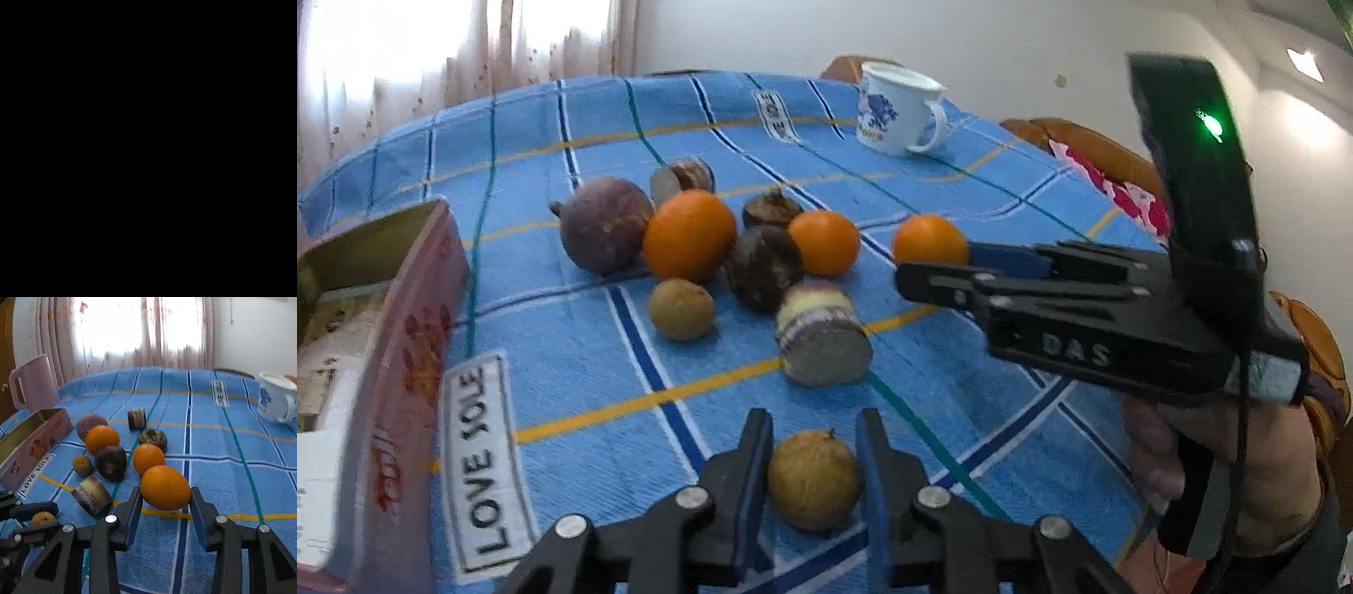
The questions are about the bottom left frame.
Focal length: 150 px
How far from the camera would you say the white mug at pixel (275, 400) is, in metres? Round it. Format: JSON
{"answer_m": 0.21}
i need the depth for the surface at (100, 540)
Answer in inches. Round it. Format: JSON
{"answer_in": 2}
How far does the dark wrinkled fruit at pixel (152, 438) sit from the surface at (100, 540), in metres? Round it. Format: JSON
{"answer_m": 0.15}
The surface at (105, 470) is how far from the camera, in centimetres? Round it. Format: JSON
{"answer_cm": 16}
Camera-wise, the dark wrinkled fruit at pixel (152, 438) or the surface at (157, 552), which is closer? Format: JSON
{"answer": "surface at (157, 552)"}
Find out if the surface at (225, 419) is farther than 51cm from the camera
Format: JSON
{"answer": false}
